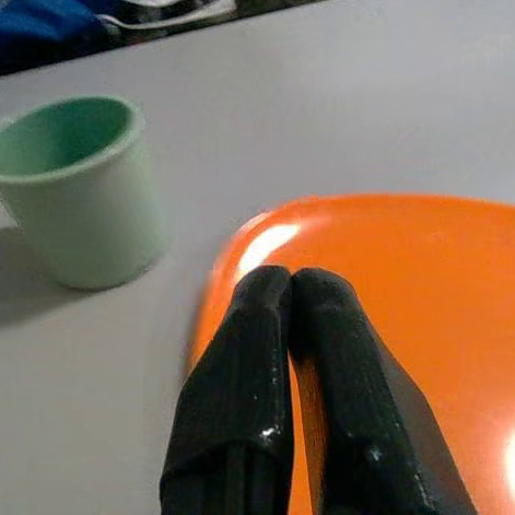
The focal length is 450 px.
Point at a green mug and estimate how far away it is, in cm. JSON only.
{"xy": [67, 149], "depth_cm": 25.6}
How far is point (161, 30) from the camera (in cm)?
55.9
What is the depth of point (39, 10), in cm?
50.6
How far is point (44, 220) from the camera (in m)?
0.22
